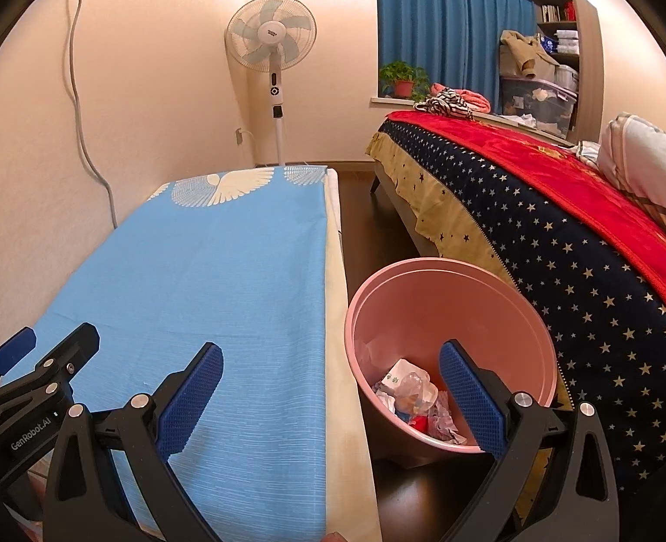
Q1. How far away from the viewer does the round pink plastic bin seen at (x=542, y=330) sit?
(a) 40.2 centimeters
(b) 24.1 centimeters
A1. b

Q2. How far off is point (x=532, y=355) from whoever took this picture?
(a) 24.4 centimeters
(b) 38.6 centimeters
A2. a

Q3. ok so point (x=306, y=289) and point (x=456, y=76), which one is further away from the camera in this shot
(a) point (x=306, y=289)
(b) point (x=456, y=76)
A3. b

